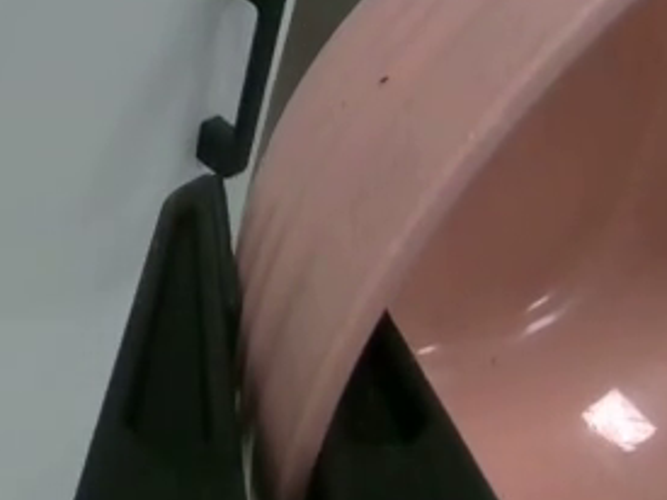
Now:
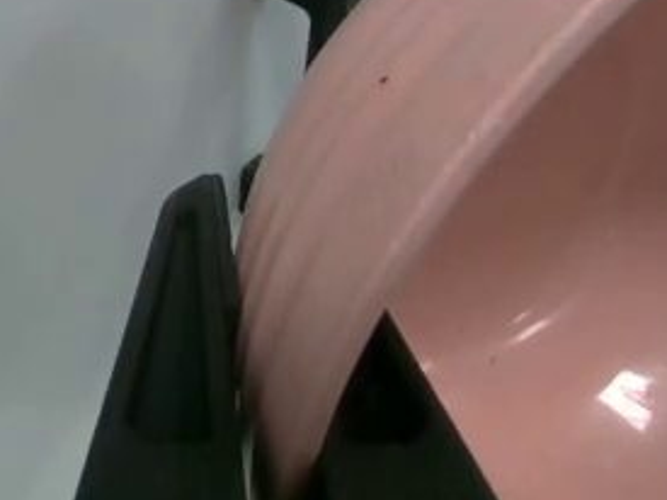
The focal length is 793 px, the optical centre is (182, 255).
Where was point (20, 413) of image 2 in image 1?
out of view
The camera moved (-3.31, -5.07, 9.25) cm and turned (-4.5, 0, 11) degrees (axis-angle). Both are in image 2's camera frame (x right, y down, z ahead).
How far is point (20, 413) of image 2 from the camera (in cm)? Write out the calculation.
Same point in image 1: out of view, so can't triangulate
Depth by eye ≈ 22.0 cm
